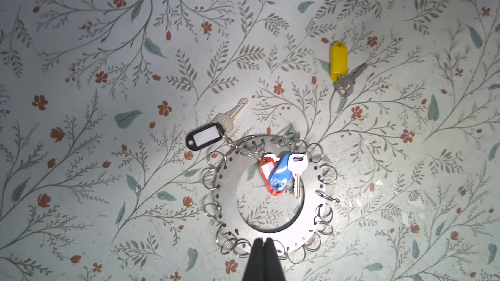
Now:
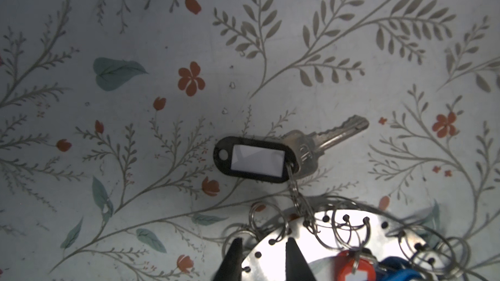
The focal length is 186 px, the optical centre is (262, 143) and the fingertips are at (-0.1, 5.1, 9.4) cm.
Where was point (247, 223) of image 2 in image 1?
[211, 166]
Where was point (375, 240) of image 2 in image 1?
[269, 147]
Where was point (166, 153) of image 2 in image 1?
[162, 147]
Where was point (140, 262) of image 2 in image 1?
[163, 211]
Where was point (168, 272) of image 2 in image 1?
[180, 210]
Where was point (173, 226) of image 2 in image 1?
[176, 183]
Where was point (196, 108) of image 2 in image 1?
[171, 120]
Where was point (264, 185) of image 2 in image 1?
[213, 144]
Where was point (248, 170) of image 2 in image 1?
[204, 142]
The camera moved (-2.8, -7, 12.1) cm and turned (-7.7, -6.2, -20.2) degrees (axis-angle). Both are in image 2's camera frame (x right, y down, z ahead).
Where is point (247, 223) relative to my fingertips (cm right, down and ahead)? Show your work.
In image 1: (211, 166)
Lens distortion: small
Corrected for the turn = (211, 166) rotated by (7.7, 6.2, 20.2) degrees = (231, 126)
Disparity in y = 126 - 223 = -97 px
Pixels from centre = 126 - 143 = -17 px
Depth = (focal length × move down - pixels from centre × move ahead) / disparity = (186 × (-7) - (-17) × 12.1) / (-97) = (-1302 - (-205.7)) / (-97) = -1096.3 / (-97) = 11.3 cm
Right of the camera ≈ -0.9 cm
Down from the camera ≈ 4.5 cm
Offset = (right, down, depth) - fingertips = (-0.9, 4.5, 11.3) - (-0.1, 5.1, 9.4) = (-0.8, -0.6, 1.9) cm
If I closed now, would that point be between the fingertips? no
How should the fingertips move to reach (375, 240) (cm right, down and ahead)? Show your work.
In image 1: (269, 147)
Lens distortion: small
Corrected for the turn = (269, 147) rotated by (7.7, 6.2, 20.2) degrees = (292, 128)
Disparity in y = 128 - 240 = -112 px
Pixels from centre = 128 - 143 = -15 px
Depth = (focal length × move down - pixels from centre × move ahead) / disparity = (186 × (-7) - (-15) × 12.1) / (-112) = (-1302 - (-181.5)) / (-112) = -1120.5 / (-112) = 10.0 cm
Right of the camera ≈ 6.1 cm
Down from the camera ≈ 4.9 cm
Offset = (right, down, depth) - fingertips = (6.1, 4.9, 10.0) - (-0.1, 5.1, 9.4) = (6.2, -0.2, 0.6) cm
If I closed now, would that point be between the fingertips? no
